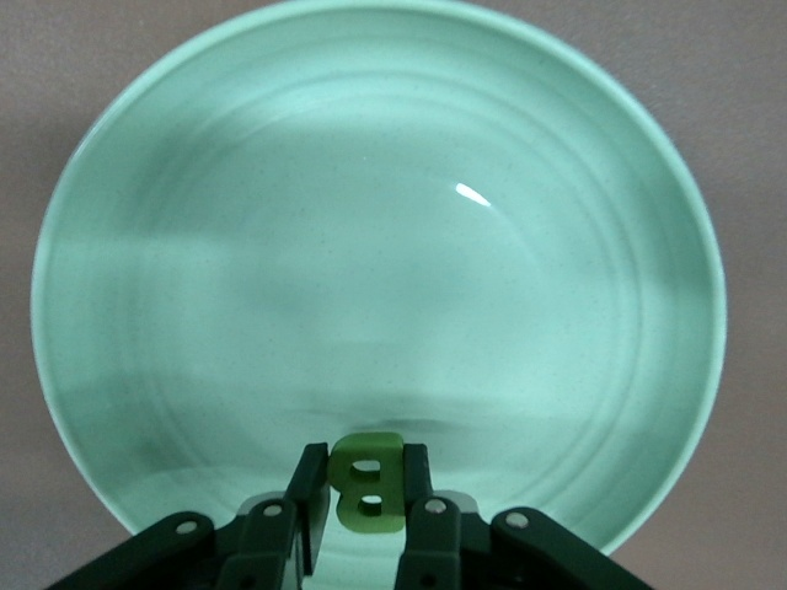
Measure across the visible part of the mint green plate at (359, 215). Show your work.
Real size ≈ 18.6 cm
Opposite edges: (38, 254), (722, 285)
Size in pixels = √((722 − 38)² + (285 − 254)²) = 685 px
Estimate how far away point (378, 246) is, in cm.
14.9
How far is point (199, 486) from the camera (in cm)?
16.8
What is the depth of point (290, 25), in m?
0.112
